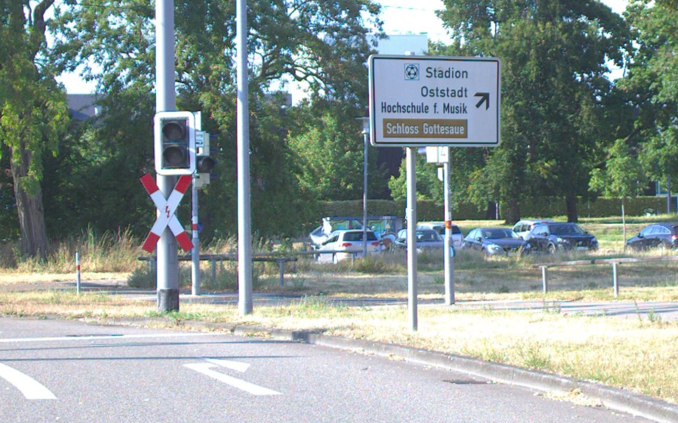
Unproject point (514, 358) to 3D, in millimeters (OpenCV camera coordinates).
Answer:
(1723, 1439, 18683)

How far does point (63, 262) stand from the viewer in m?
51.2

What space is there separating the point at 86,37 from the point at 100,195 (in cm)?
1212

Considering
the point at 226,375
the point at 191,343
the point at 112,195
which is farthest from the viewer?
the point at 112,195

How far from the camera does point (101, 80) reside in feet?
188

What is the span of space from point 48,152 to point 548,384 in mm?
36384

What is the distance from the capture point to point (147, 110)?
190 ft

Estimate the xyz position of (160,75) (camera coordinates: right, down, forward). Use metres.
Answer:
(-5.27, -3.99, 56.33)

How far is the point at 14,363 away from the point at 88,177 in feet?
130

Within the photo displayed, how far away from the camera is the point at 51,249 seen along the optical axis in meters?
52.2

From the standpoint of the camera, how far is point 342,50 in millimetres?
58077

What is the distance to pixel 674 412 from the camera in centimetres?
1388

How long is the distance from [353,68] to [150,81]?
6.28 m

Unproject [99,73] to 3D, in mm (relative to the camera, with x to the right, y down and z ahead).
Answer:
(-7443, -4259, 59563)

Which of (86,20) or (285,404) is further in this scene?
(86,20)

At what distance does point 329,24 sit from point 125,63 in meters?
6.67

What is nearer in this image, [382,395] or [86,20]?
[382,395]

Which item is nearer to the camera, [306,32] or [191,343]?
[191,343]

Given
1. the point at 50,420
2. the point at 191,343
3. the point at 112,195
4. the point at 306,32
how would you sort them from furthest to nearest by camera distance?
the point at 112,195 > the point at 306,32 > the point at 191,343 > the point at 50,420

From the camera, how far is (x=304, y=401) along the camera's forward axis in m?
15.9

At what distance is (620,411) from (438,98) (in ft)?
29.3

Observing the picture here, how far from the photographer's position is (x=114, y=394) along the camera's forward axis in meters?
16.6

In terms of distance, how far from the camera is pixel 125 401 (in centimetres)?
1599
